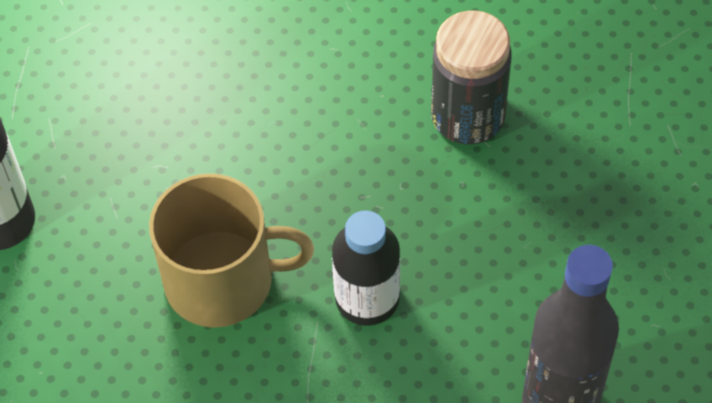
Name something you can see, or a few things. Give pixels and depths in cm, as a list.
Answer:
- jar [470,77]: 135.0 cm

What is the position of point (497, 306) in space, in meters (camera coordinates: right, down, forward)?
(0.114, 0.085, 1.362)

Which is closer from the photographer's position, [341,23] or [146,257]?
[146,257]

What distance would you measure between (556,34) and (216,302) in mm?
405

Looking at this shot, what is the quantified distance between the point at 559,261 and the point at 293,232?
0.748 feet

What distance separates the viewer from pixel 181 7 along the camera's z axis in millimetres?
1517

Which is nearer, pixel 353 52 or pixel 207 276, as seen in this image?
pixel 207 276

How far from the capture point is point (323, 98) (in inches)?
57.71

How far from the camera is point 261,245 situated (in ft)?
4.27

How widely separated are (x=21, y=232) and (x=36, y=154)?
84 millimetres

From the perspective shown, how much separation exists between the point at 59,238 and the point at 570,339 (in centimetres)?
46.2

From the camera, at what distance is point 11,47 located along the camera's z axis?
1.50 meters

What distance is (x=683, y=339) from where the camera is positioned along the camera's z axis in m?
1.34

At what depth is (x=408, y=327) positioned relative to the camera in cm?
135.5

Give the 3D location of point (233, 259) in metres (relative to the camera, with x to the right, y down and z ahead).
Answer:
(-0.100, 0.048, 1.384)

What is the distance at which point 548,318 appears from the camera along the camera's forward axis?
117.9 cm

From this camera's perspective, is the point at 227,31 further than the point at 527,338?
Yes

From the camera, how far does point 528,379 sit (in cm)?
126.4
